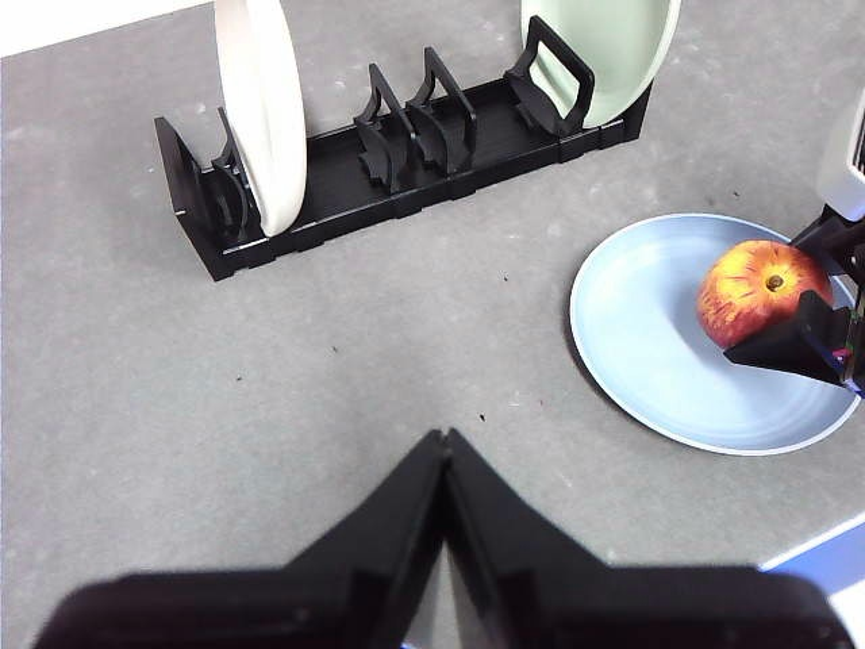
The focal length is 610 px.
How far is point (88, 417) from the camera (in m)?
0.443
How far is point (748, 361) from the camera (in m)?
0.382
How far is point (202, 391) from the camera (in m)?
0.450
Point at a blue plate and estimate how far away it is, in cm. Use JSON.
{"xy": [644, 345], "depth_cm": 44.4}
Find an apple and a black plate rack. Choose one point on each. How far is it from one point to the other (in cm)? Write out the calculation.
Apple: pixel (752, 290), depth ≈ 37.2 cm
Black plate rack: pixel (415, 156), depth ≈ 51.5 cm
Gap in the image plane ≈ 24.1 cm
Depth gap = 51.5 - 37.2 = 14.3 cm
Distance = √(gap in the image plane² + depth gap²) = √(24.1² + 14.3²) = 28.0 cm
